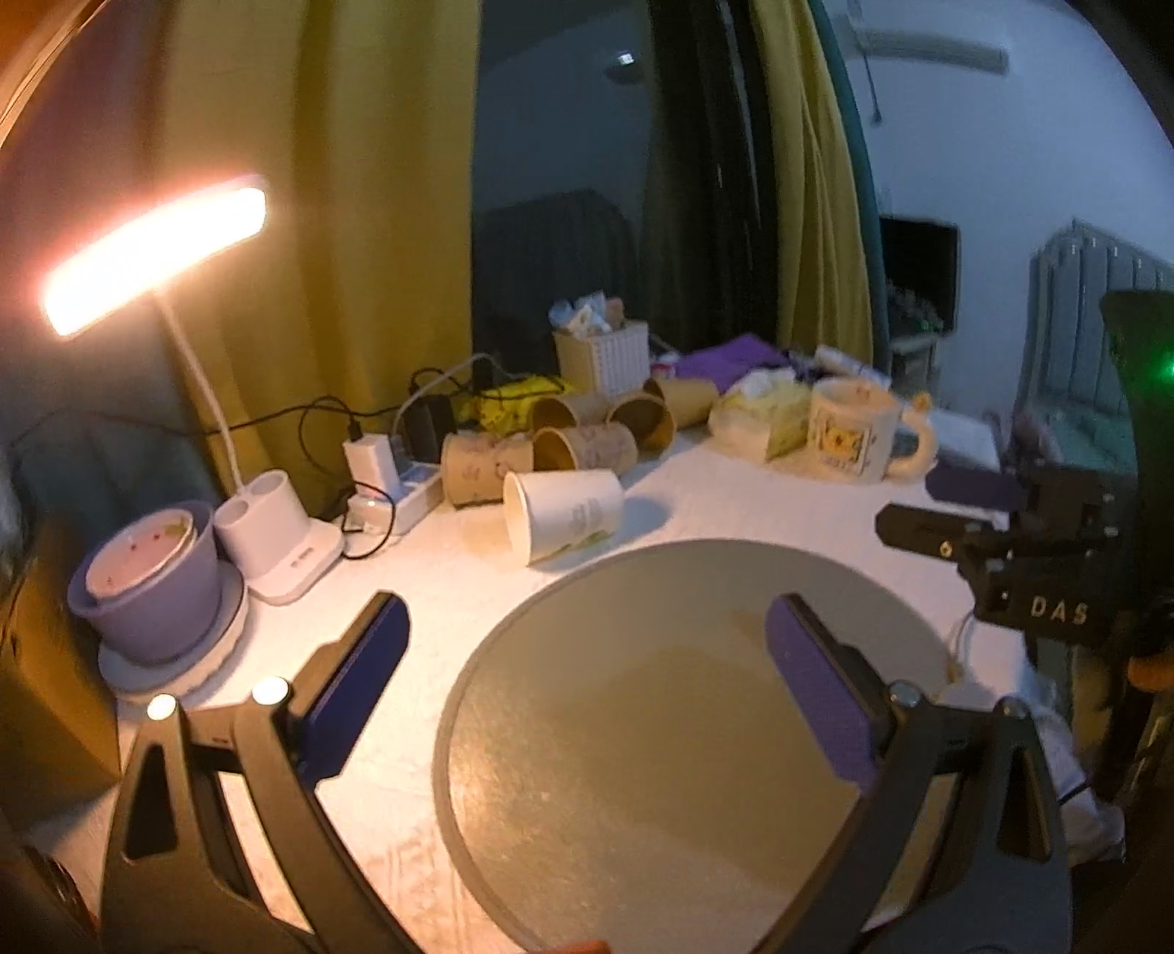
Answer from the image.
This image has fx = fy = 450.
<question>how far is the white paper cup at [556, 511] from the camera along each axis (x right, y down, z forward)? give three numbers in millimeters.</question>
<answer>[-20, 26, 323]</answer>
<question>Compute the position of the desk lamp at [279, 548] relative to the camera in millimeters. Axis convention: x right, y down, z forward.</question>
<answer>[-277, 67, 336]</answer>
